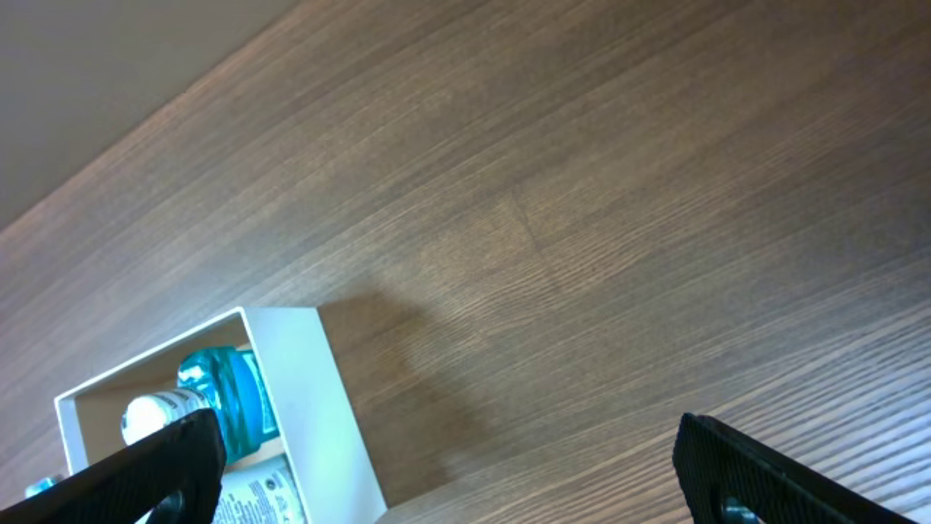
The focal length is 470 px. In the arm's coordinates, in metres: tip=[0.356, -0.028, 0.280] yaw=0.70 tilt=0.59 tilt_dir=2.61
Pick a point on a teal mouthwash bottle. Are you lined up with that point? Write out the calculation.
Teal mouthwash bottle: at (221, 384)
Going straight down, the gripper lands at: (543, 348)
Error right in the picture ~ -0.196 m
Error up in the picture ~ -0.020 m
Picture right, in the arm's axes = (cos(yaw), sin(yaw)) = (cos(0.70), sin(0.70)) = (0.765, 0.644)
Picture up, in the arm's axes = (-sin(yaw), cos(yaw)) = (-0.644, 0.765)
Move = error right * picture right + error up * picture up = -0.196 * (0.765, 0.644) + (-0.020) * (-0.644, 0.765) = (-0.137, -0.142) m
Target = tip + move = (0.356, -0.028) + (-0.137, -0.142) = (0.219, -0.170) m
Length of the move = sqrt((-0.137)**2 + (-0.142)**2) = 0.197 m
Lined up (within 0.02 m)? 0.197 >= 0.02, so no
